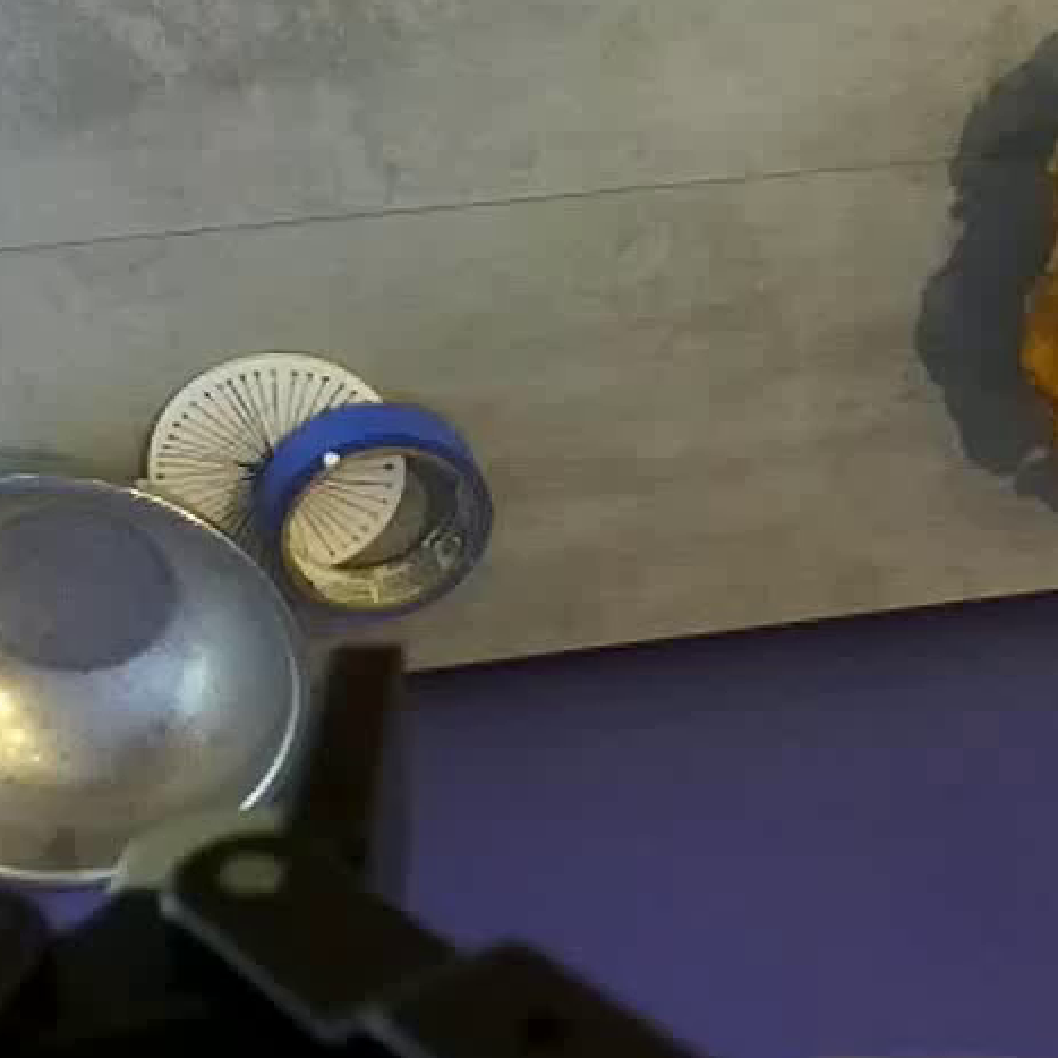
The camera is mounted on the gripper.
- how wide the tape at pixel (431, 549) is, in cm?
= 9.6
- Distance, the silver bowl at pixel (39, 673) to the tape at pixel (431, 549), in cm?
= 17.6
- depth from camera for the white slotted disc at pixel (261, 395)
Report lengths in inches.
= 26.3
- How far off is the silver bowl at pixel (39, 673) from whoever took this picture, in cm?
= 71.1
